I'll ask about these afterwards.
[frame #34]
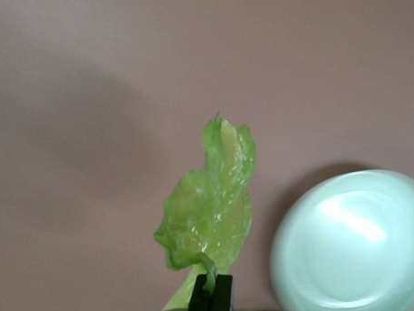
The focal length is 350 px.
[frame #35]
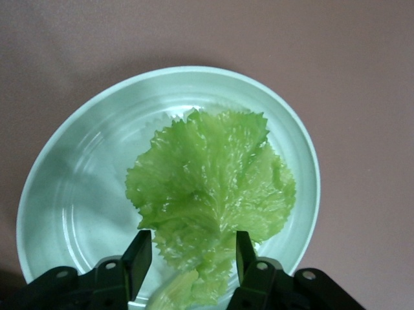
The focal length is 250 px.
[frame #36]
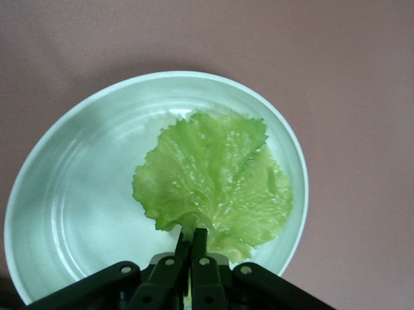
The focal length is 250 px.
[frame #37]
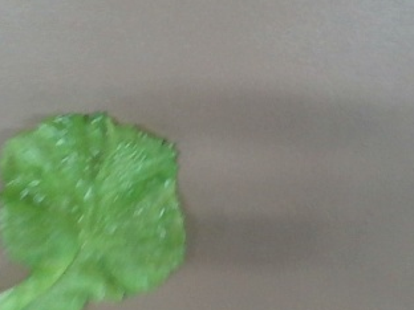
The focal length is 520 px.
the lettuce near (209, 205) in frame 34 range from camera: 15.9 centimetres.
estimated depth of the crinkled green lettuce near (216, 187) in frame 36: 15.8 centimetres.
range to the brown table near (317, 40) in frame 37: 33.7 centimetres.
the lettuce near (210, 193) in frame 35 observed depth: 15.9 centimetres.
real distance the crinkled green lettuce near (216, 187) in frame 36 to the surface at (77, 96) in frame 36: 10.2 centimetres.
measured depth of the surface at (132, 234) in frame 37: 33.3 centimetres.
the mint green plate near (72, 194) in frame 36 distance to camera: 15.1 centimetres.
